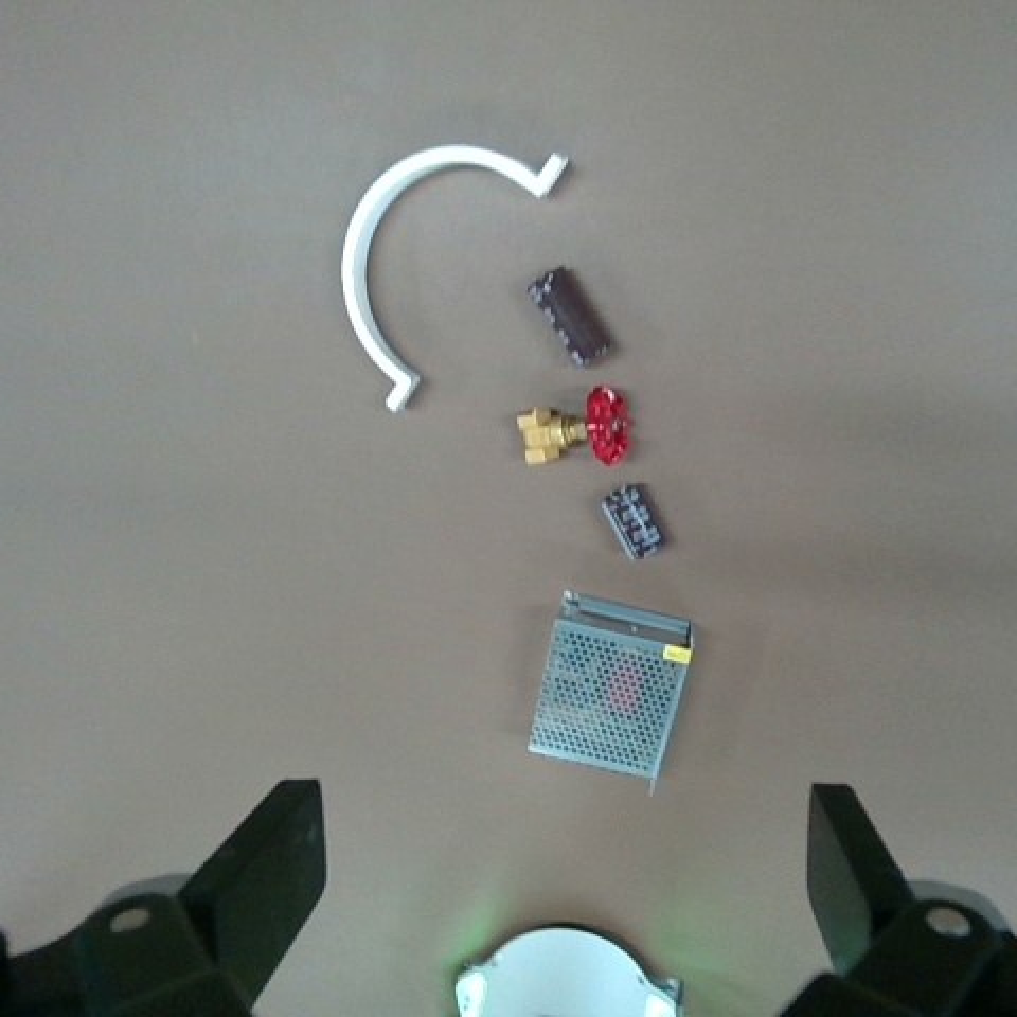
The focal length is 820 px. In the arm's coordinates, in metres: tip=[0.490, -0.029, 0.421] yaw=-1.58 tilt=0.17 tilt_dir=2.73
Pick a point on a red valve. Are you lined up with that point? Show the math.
Red valve: at (607, 414)
Going straight down, the gripper lands at: (642, 457)
Error right in the picture: about -0.021 m
Error up in the picture: about 0.036 m
Picture right, in the arm's axes = (cos(yaw), sin(yaw)) = (cos(-1.58), sin(-1.58)) = (-0.009, -1.000)
Picture up, in the arm's axes = (-sin(yaw), cos(yaw)) = (1.000, -0.009)
Move = error right * picture right + error up * picture up = -0.021 * (-0.009, -1.000) + 0.036 * (1.000, -0.009) = (0.036, 0.021) m
New position = tip + move = (0.490, -0.029) + (0.036, 0.021) = (0.526, -0.008) m
Length of the move = sqrt(0.036^2 + 0.021^2) = 0.042 m
Lined up (within 0.02 m)? 0.042 >= 0.02, so no
